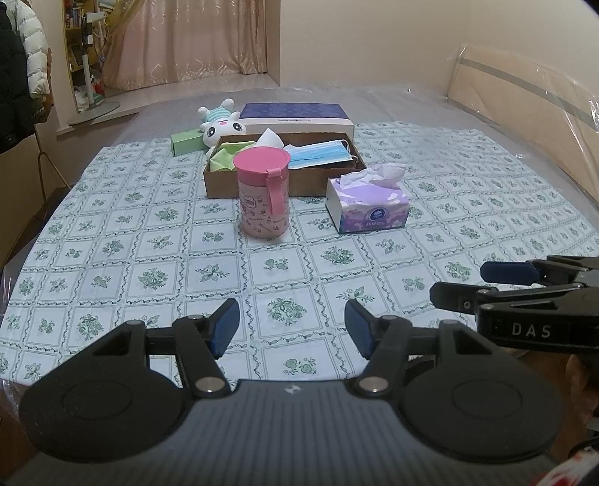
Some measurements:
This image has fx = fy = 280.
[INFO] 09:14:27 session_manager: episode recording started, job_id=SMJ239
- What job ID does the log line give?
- The job ID is SMJ239.
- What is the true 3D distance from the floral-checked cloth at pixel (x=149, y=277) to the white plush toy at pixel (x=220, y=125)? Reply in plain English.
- 478 mm
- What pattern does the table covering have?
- It has a grid of pale squares with green leafy flower sprigs inside them.
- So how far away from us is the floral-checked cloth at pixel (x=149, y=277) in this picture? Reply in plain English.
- Roughly 407 mm.
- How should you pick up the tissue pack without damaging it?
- Grip its sides gently, without squeezing hard.
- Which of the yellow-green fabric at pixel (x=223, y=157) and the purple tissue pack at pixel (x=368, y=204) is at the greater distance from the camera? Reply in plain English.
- The yellow-green fabric lies farther out.
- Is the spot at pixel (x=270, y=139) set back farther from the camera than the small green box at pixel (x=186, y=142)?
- nope
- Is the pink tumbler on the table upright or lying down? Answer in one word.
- Upright
